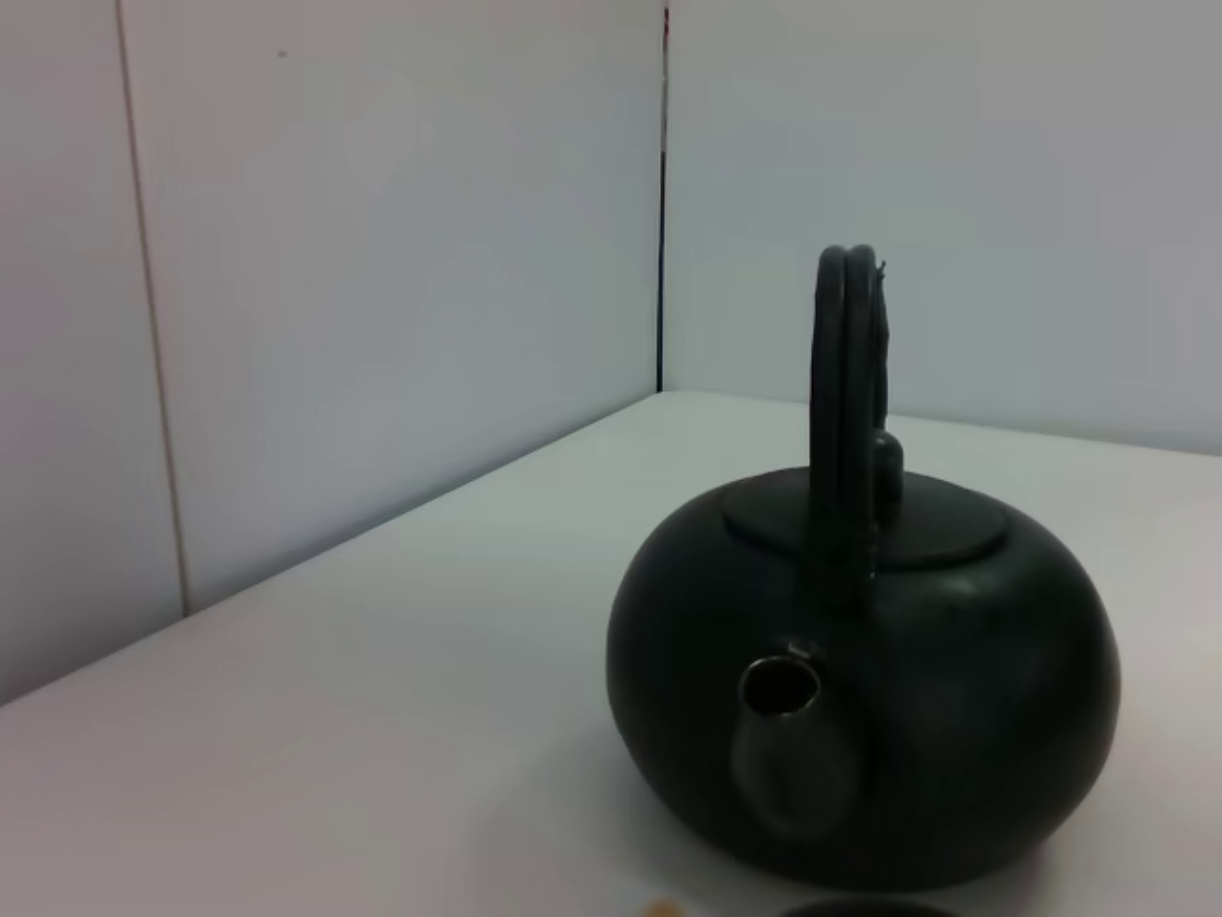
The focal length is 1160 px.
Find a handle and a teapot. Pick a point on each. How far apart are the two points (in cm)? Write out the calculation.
Handle: at (850, 314), depth ≈ 26.7 cm
Teapot: at (863, 667), depth ≈ 26.5 cm
Offset in the image plane ≈ 8.1 cm
Depth offset = 26.7 - 26.5 = 0.2 cm
Total distance = √(offset in the image plane² + depth offset²) = √(8.1² + 0.2²) = 8.1 cm
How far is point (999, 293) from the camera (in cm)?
69.3
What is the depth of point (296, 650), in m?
0.433
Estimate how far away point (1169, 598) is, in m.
0.471
